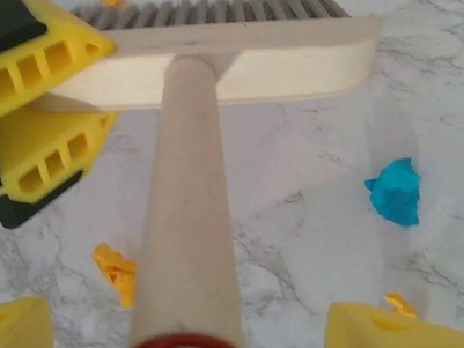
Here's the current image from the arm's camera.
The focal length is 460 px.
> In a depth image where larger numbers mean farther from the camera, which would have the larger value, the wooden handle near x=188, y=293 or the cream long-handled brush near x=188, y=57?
the cream long-handled brush
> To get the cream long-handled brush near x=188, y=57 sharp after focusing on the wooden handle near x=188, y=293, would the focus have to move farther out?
yes
